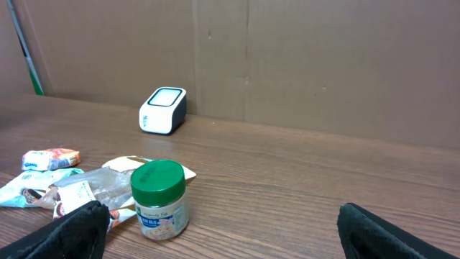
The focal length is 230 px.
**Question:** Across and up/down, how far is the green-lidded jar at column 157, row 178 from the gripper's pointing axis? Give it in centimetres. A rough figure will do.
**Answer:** Move the gripper 9 centimetres left and 10 centimetres down.

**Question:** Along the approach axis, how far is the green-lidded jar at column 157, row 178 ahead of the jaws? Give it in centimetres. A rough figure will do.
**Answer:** 16 centimetres more.

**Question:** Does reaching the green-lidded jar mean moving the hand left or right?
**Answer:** The answer is left.

